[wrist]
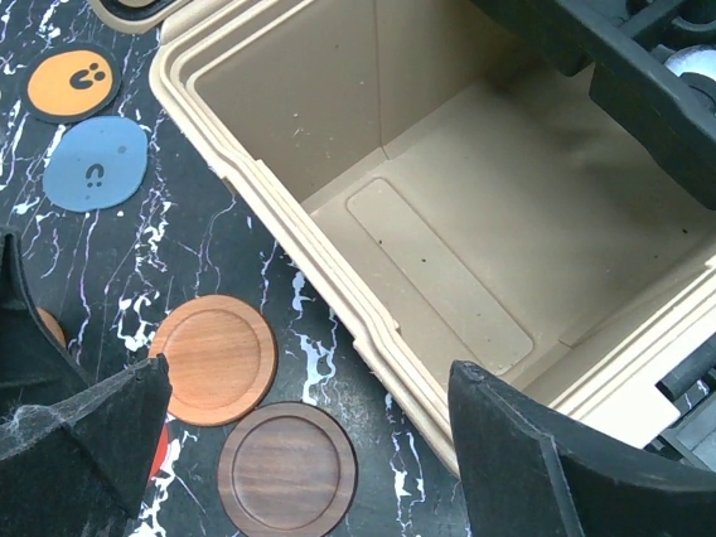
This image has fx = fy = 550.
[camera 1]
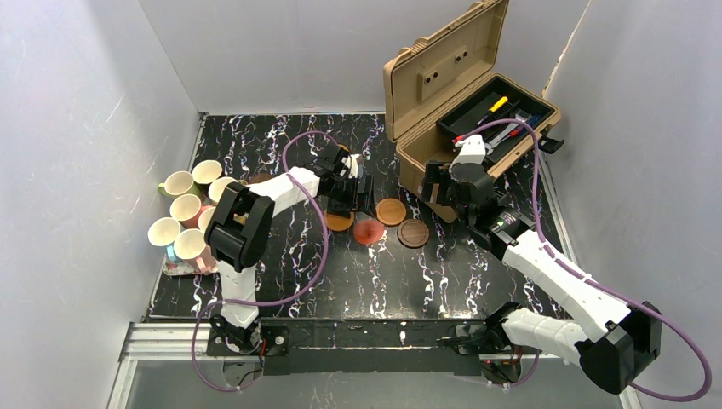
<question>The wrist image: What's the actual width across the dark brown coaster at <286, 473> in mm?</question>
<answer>89 mm</answer>
